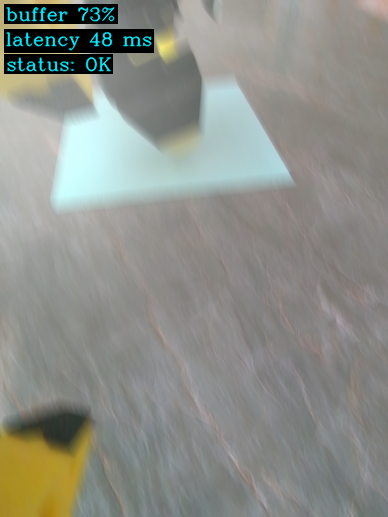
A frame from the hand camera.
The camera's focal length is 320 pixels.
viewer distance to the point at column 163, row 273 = 19.8 centimeters.
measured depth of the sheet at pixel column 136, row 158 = 27.5 centimeters.
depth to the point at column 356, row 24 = 49.9 centimeters.
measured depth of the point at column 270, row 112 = 32.4 centimeters.
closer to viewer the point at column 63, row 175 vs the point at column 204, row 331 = The point at column 204, row 331.
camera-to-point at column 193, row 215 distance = 23.0 centimeters.
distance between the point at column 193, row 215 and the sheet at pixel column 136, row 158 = 8.8 centimeters.
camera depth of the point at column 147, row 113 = 21.6 centimeters.
